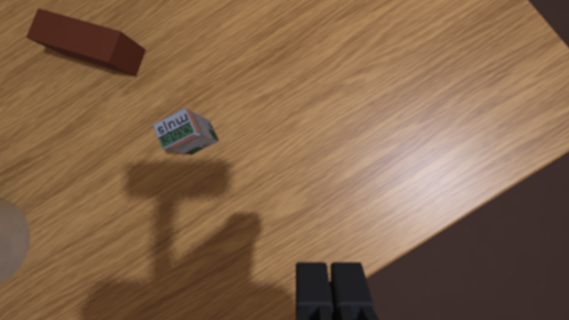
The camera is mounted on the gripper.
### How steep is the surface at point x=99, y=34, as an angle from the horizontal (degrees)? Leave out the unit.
0

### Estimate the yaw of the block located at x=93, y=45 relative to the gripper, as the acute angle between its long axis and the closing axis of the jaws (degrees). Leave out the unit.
18

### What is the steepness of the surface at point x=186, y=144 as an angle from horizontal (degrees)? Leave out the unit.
89

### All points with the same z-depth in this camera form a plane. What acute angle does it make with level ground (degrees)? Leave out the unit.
7

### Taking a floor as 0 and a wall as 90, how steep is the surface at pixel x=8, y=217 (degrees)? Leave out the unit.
81

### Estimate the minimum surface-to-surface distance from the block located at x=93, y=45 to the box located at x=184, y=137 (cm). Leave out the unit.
6.8

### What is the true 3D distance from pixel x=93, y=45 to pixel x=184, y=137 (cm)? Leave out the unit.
11.1

